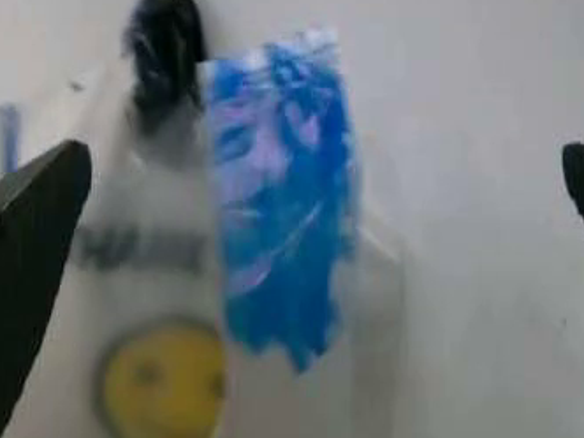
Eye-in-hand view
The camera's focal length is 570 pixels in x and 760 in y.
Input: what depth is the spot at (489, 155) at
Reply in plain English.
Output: 33.2 centimetres or so.
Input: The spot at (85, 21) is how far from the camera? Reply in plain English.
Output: It's 38.3 centimetres away.
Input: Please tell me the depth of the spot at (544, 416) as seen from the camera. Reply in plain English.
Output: It's about 36.3 centimetres away.
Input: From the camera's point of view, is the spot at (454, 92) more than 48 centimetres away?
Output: No
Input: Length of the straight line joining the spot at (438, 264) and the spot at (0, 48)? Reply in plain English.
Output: Roughly 33.4 centimetres in a straight line.
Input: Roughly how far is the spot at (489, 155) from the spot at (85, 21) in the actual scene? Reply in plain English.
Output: Somewhere around 27.4 centimetres.
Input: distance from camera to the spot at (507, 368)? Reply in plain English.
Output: Estimated at 36.2 centimetres.
